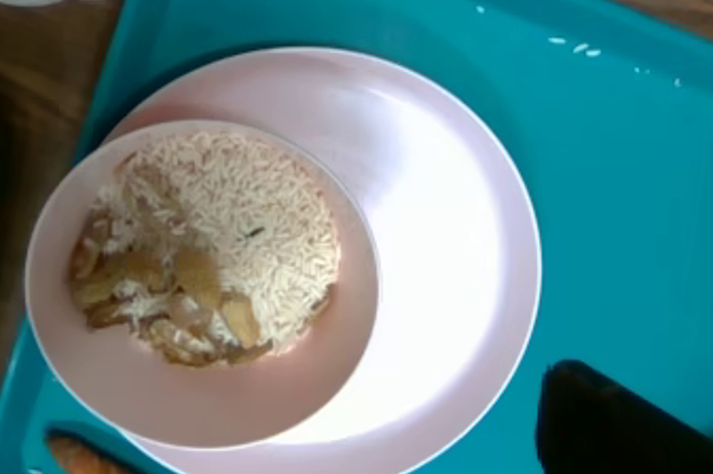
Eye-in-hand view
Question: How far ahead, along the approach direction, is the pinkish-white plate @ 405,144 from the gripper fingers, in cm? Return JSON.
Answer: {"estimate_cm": 16.9}

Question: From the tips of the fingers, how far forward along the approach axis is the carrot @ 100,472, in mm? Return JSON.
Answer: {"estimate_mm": 128}

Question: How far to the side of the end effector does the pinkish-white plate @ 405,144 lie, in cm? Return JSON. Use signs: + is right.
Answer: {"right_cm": 5.5}

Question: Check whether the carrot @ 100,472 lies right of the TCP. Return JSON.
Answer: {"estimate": false}

